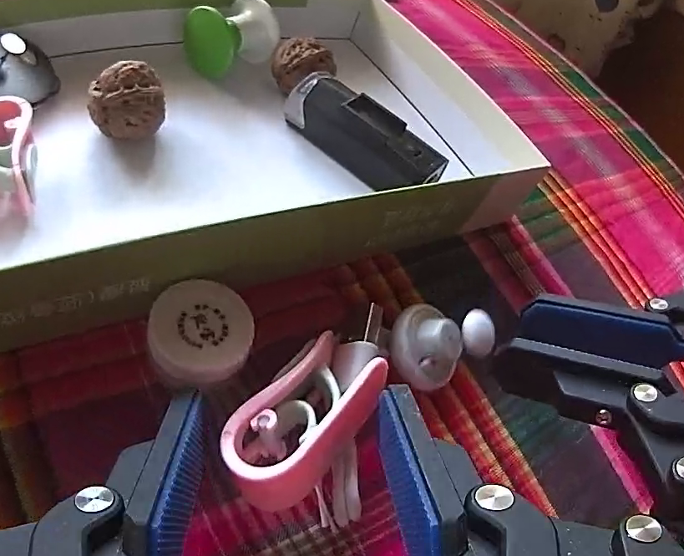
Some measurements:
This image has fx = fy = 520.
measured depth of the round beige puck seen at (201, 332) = 122 millimetres
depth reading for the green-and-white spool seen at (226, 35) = 191 millimetres
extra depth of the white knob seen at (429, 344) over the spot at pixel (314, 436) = 34 millimetres
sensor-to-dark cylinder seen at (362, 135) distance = 190 millimetres
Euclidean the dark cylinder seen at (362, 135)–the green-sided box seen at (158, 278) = 101 millimetres
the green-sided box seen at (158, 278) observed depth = 125 millimetres
